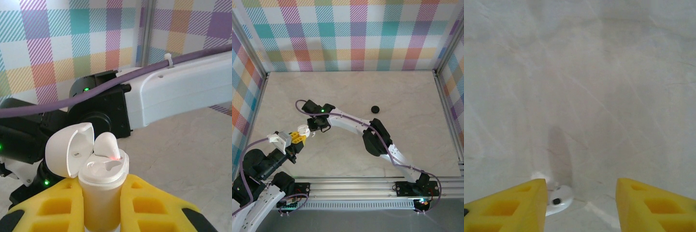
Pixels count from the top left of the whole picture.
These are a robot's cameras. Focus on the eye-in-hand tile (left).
distance from camera to the white charging case at (99, 193) (inches)?
Answer: ~3.0 in
Which lies at a shorter distance from the camera: the lid at (67, 150) or the spot at pixel (167, 13)?
Answer: the lid at (67, 150)
Need depth of the spot at pixel (213, 12) from the camera. Give it in inches.
Answer: ~29.9 in
So how far is the white charging case at (99, 193) from the lid at (67, 150) (inches)?
Answer: ~0.9 in
With the spot at pixel (183, 64) as zero, what's the depth of the spot at pixel (16, 44) (inches)?
Answer: ~15.3 in
